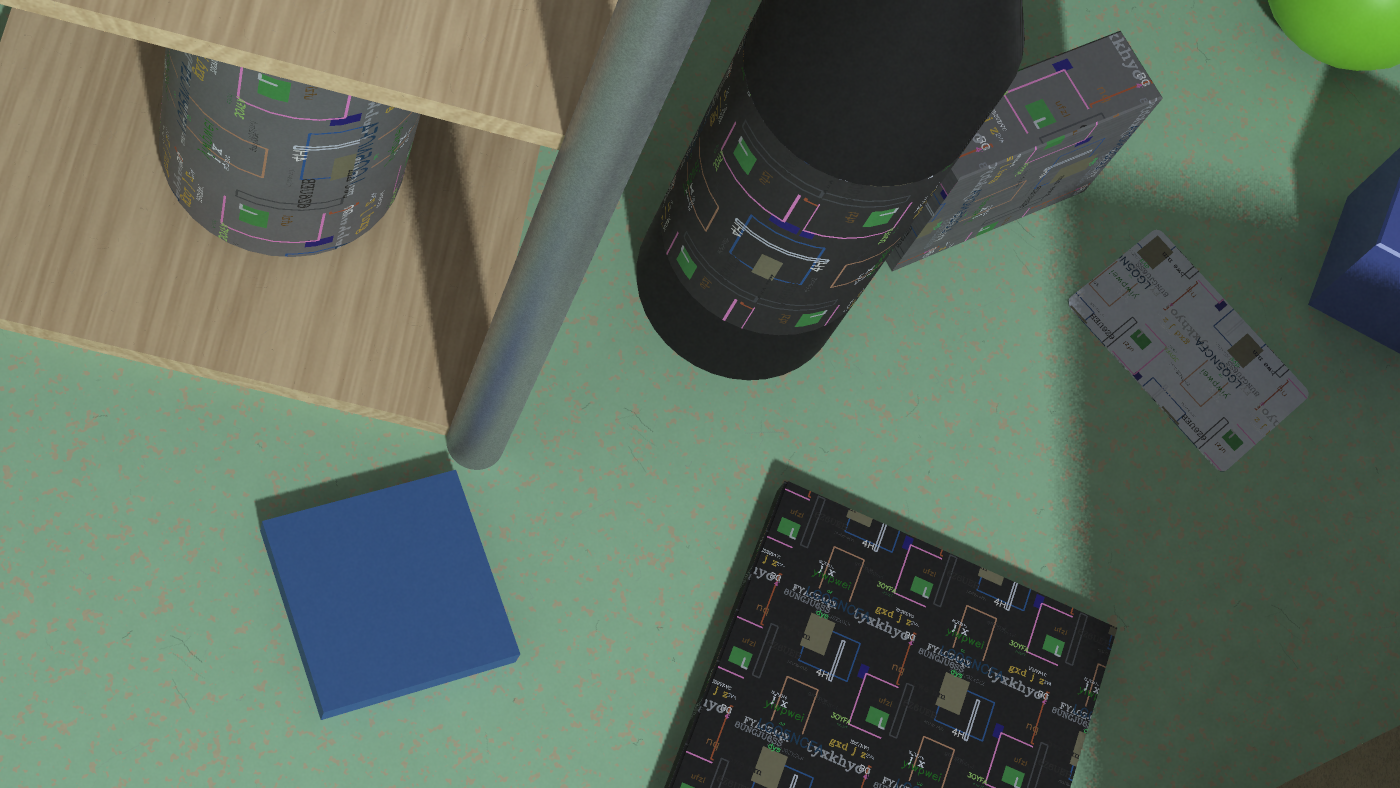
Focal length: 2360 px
farther target (the tile at (388, 593), the card at (1188, 349))	The card
distance from camera to the box at (1036, 145)	81.6 cm
true distance point (159, 495) to the box at (1036, 145)	31.9 cm
